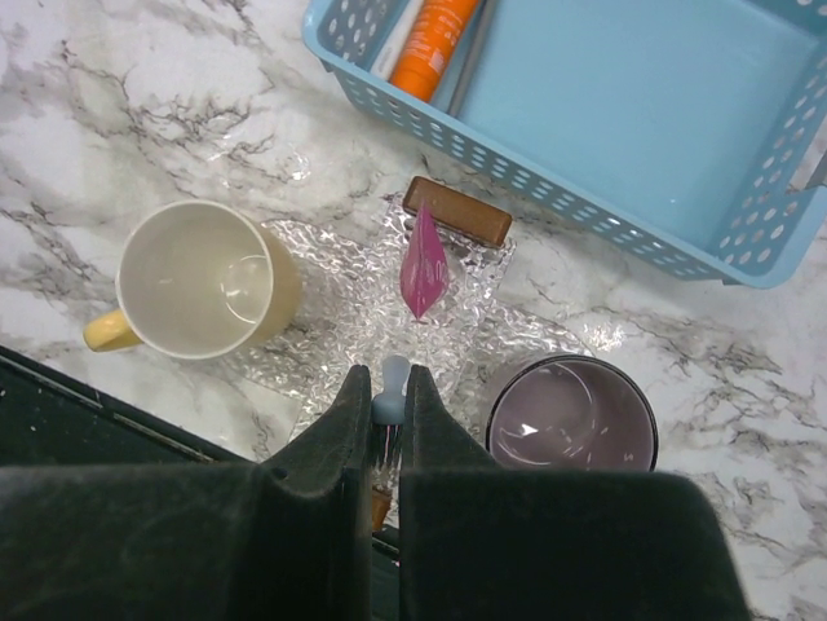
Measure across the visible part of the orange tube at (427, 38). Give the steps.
Real span ≈ 2.9 cm
Edges: (412, 31), (452, 51)
Span in the image = √((452 - 412)² + (51 - 31)²) = 45 px
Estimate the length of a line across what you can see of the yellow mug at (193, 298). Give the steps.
Real span ≈ 8.0 cm
Edges: (188, 359), (202, 200)
Span in the image = √((202 - 188)² + (359 - 200)²) = 160 px
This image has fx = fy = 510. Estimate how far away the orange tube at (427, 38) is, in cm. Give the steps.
Distance from the camera = focal length · real span / span in the image = 510 · 2.9 / 45 = 32.9 cm
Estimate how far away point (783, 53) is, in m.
0.34
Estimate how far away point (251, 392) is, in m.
0.36
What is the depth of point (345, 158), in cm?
35.6
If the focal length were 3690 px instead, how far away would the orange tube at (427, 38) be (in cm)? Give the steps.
Distance from the camera = focal length · real span / span in the image = 3690 · 2.9 / 45 = 237.8 cm
